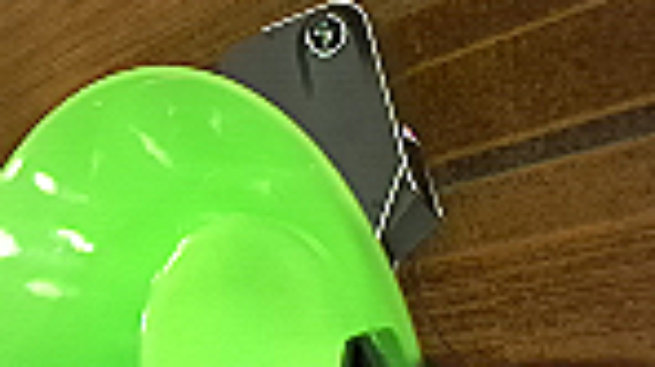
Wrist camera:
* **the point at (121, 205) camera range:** 0.18 metres
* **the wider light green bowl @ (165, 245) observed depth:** 0.19 metres
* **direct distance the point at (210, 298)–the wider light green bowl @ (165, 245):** 0.03 metres
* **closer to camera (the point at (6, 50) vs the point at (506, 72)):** the point at (506, 72)
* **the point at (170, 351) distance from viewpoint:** 0.18 metres
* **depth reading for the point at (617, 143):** 0.66 metres
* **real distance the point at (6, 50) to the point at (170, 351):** 1.46 metres
